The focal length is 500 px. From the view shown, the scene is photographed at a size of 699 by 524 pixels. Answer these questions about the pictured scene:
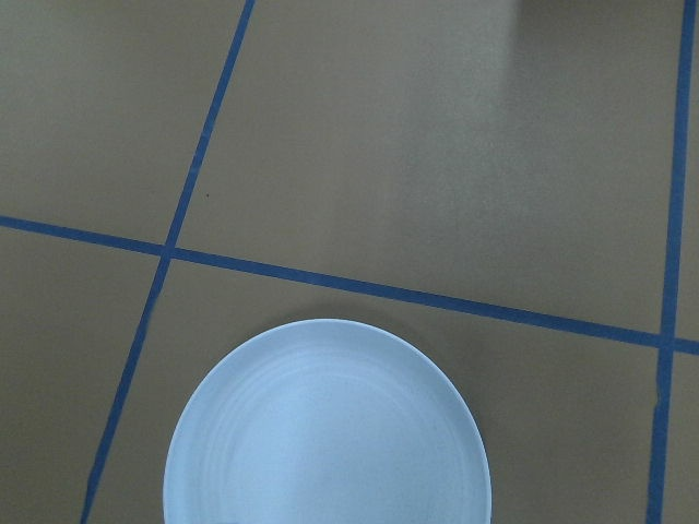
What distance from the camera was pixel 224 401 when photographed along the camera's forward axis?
1.278ft

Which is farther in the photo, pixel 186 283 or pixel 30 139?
pixel 30 139

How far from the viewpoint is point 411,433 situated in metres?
0.374

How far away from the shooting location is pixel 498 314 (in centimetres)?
39.1

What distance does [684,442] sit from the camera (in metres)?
0.351

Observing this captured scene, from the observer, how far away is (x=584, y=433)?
36.1cm

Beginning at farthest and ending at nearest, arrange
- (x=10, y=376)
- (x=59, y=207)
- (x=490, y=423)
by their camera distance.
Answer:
1. (x=59, y=207)
2. (x=10, y=376)
3. (x=490, y=423)

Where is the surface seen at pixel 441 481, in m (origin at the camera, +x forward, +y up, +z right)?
(0.361, -0.159, 0.065)

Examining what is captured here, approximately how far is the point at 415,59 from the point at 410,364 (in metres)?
0.274

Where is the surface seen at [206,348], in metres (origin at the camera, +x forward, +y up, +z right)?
(0.417, -0.073, -0.119)

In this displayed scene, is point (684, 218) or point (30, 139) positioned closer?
point (684, 218)

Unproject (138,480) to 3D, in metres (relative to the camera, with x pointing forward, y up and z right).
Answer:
(0.396, -0.173, -0.167)

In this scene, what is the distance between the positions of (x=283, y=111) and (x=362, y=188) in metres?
0.108

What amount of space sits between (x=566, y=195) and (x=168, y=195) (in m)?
0.343

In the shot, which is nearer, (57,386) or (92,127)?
(57,386)

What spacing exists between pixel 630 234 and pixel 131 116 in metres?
0.456

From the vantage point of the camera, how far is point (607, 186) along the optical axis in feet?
1.328

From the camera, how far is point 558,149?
0.418 m

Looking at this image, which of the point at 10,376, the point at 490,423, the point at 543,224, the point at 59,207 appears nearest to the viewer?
the point at 490,423

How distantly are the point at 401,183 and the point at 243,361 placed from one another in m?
0.196

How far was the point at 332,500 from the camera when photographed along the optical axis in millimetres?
371

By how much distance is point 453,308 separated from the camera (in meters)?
0.398

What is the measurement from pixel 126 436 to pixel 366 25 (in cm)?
41.9
